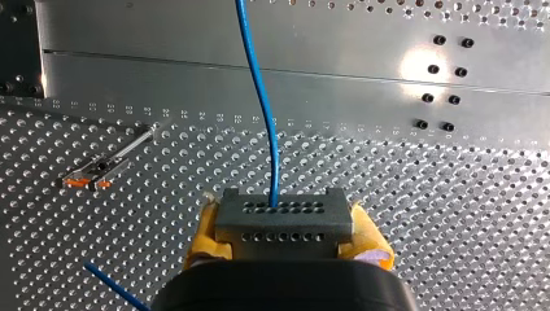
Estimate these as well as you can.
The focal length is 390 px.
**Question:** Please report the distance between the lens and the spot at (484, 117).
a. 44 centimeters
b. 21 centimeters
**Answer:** a

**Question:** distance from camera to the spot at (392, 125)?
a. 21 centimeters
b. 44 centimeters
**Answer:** b

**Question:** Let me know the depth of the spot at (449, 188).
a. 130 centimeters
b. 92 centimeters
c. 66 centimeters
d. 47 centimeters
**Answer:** d

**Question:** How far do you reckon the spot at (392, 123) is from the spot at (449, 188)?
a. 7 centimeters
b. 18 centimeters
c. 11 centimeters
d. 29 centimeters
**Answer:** c

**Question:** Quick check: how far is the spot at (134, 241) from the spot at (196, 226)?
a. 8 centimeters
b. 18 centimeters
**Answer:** a

